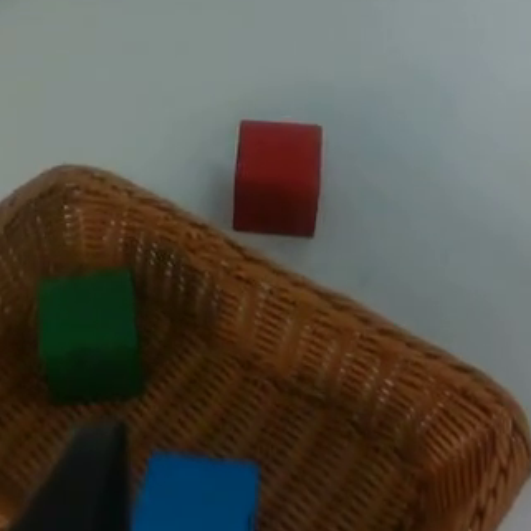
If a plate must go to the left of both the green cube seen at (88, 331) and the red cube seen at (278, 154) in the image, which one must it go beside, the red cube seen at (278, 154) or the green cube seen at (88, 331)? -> the green cube
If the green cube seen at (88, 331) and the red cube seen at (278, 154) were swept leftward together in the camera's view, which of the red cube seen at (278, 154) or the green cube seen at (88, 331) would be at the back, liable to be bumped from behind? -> the red cube
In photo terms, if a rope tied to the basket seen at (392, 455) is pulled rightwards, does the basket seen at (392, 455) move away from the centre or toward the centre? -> away from the centre
